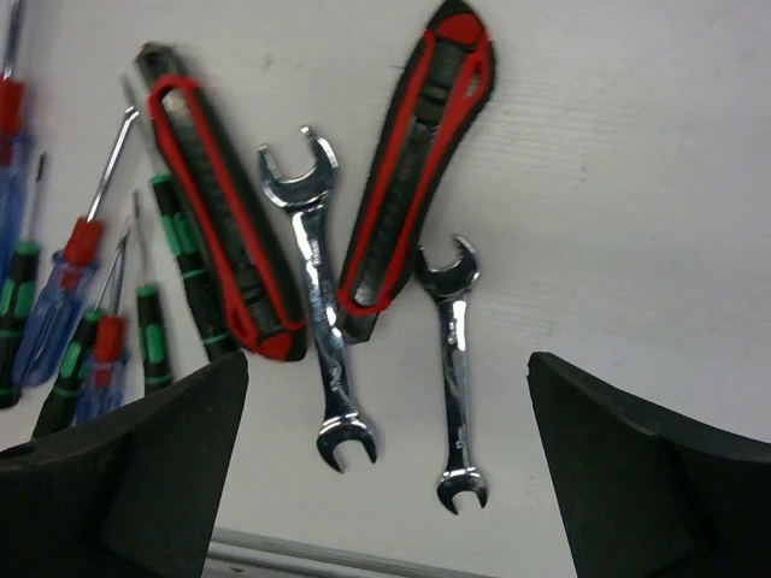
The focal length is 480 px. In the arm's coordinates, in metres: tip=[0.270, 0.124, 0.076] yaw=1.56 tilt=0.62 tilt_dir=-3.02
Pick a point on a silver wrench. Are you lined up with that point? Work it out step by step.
Silver wrench: at (448, 285)
Where the gripper would land, going straight down: (404, 295)
Gap right in the image ≈ 0.023 m
Gap up in the image ≈ 0.006 m
Image right, in the arm's axes = (cos(yaw), sin(yaw)) = (cos(1.56), sin(1.56)) = (0.011, 1.000)
Image up, in the arm's axes = (-sin(yaw), cos(yaw)) = (-1.000, 0.011)
Move = gap right · image right + gap up · image up = 0.023 · (0.011, 1.000) + 0.006 · (-1.000, 0.011) = (-0.006, 0.023) m
New position = tip + move = (0.270, 0.124) + (-0.006, 0.023) = (0.264, 0.147) m
Distance to move = √((-0.006)² + 0.023²) = 0.024 m
Lined up (within 0.02 m)? 0.024 ≥ 0.02, so no
